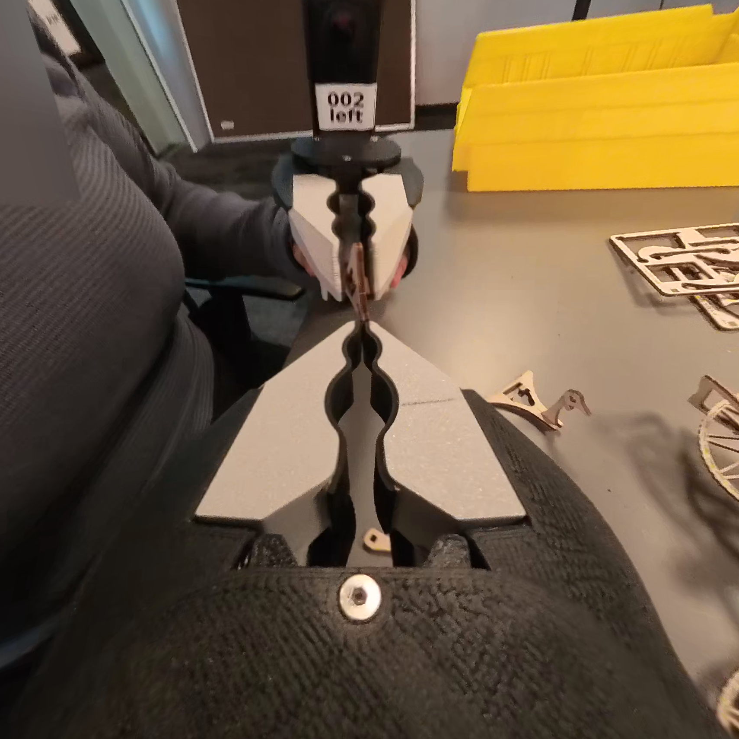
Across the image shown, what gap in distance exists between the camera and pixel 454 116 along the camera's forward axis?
234.8 cm

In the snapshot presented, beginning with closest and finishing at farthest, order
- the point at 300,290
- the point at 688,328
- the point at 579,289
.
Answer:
the point at 688,328 → the point at 579,289 → the point at 300,290

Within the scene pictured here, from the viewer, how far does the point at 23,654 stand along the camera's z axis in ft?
0.719

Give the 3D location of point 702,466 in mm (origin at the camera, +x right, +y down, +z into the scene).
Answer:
(178, 52, 193)

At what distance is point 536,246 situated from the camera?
12.59 inches

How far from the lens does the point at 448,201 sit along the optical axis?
387mm

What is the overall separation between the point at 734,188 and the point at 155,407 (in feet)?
1.828

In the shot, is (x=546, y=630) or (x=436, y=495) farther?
(x=436, y=495)

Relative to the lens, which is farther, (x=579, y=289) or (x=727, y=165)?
(x=727, y=165)

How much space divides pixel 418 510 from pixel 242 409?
50mm

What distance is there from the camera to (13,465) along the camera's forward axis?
0.567 ft

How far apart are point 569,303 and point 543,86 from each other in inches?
7.54

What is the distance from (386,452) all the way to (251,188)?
96.58 inches

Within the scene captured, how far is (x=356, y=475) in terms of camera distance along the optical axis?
0.694ft

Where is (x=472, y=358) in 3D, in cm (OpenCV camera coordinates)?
(7.4, -0.9, 25.3)

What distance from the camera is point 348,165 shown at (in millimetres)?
211

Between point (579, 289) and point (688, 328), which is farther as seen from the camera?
point (579, 289)

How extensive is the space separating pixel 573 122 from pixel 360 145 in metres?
0.223

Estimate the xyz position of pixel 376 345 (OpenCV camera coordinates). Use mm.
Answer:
(2, -8, 118)

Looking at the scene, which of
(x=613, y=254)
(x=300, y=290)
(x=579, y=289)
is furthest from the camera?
(x=300, y=290)

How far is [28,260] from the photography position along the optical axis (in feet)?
0.559

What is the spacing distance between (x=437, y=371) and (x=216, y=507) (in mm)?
67

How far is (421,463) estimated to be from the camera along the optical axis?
0.250 ft
